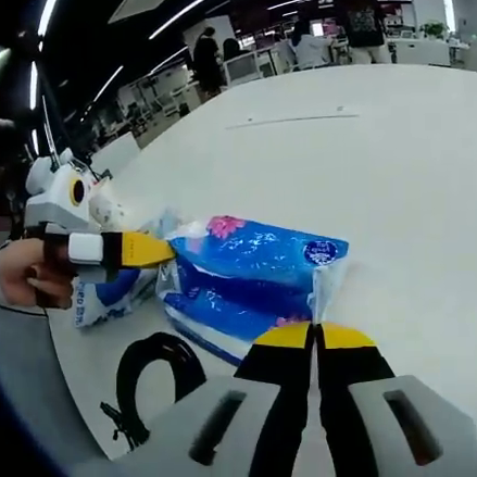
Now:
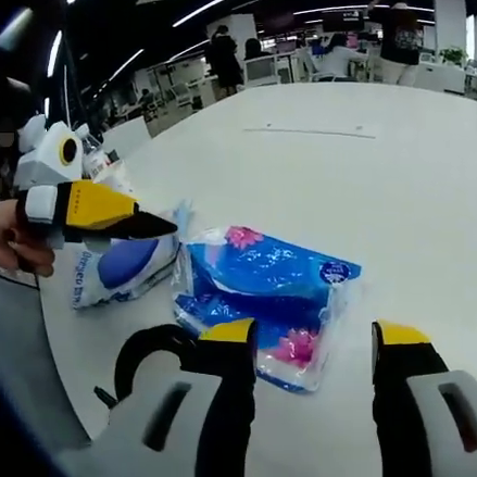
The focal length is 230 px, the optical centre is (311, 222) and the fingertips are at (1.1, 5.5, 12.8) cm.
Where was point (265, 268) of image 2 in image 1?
[248, 255]
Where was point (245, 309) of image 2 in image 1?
[231, 298]
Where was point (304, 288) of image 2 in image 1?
[288, 271]
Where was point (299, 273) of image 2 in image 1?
[282, 256]
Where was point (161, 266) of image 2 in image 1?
[150, 279]
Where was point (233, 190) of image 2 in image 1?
[215, 187]
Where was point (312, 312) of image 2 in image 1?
[300, 297]
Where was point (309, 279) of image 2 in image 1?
[293, 261]
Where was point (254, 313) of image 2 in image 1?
[240, 304]
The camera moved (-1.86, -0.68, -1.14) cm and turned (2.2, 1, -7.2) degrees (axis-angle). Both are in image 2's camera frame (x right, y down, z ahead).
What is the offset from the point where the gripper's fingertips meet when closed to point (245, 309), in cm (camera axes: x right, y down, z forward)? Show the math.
Same point in image 1: (231, 298)
Lens distortion: too large to triangulate
Depth: about 15.6 cm
Right of the camera: about -4.9 cm
Down from the camera: about 6.3 cm
From the fingertips = (right, down, depth) - fingertips = (-4.9, 6.3, 15.6) - (1.1, 5.5, 12.8) = (-6.0, 0.8, 2.8) cm
Between the fingers? no
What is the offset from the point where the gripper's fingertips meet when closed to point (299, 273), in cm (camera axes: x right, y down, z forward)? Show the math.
Same point in image 1: (282, 256)
Lens distortion: small
Without the rotation = (282, 256) rotated by (-2.2, -1, 7.2) degrees = (273, 261)
Parallax in x = 273 - 299 = -26 px
Pixels from centre = 273 - 311 = -38 px
Depth = (focal length * move right - pixels from centre * move ahead) / parallax = (230 * (-1.86) - (-38) * (-1.14)) / (-26) = (-427.8 - 43.32) / (-26) = -471.12 / (-26) = 18.1 cm
Right of the camera = (x - centre x) * depth / focal length = (299 - 311) * 18.1 / 230 = -0.9 cm
Down from the camera = (y - centre y) * depth / focal length = (273 - 222) * 18.1 / 230 = 4.0 cm
From the fingertips = (right, down, depth) - fingertips = (-0.9, 4.0, 18.1) - (1.1, 5.5, 12.8) = (-2.0, -1.5, 5.3) cm
Between the fingers? no
